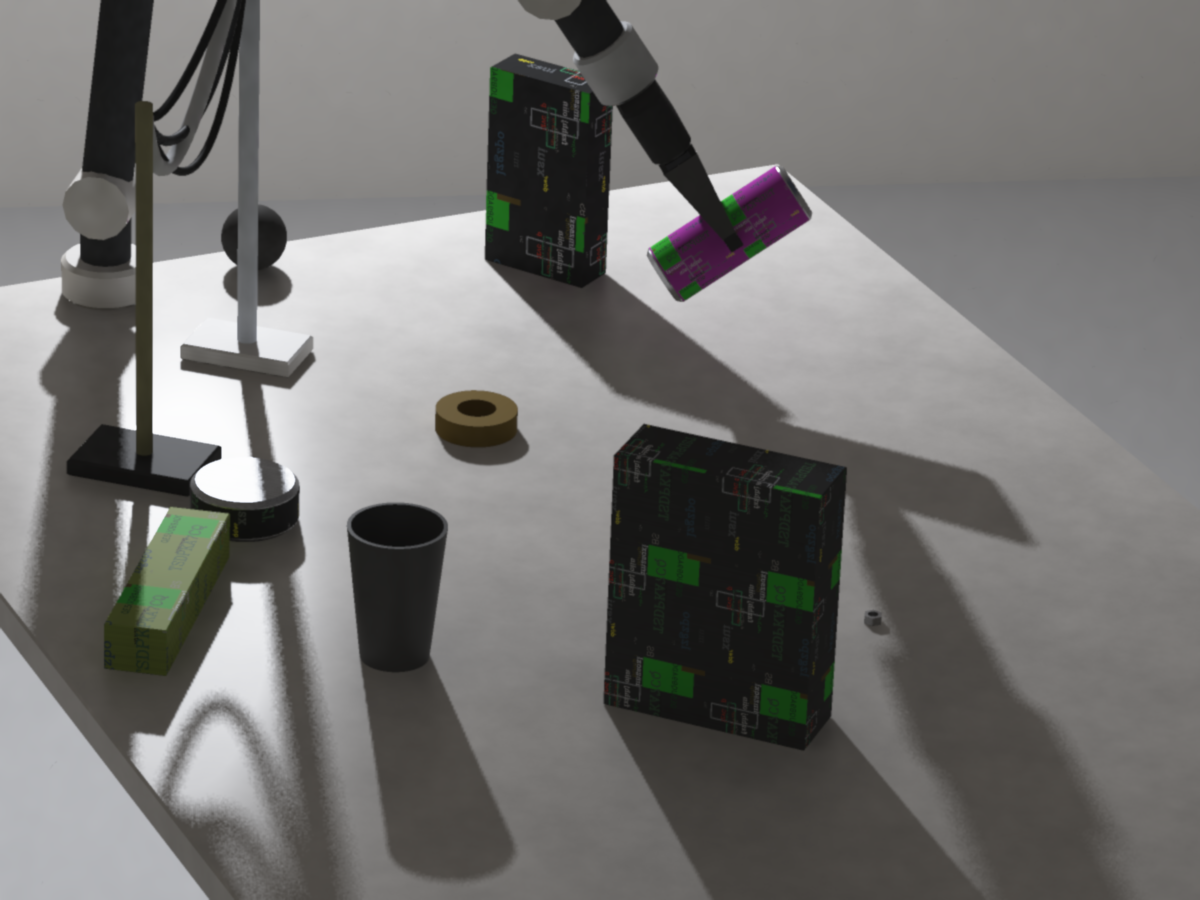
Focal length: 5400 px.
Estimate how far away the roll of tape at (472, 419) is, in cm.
434.6
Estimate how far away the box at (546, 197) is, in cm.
473.8
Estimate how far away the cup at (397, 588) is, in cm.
402.6
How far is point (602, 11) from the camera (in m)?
4.339
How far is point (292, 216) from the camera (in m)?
7.034
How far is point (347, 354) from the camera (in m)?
4.493
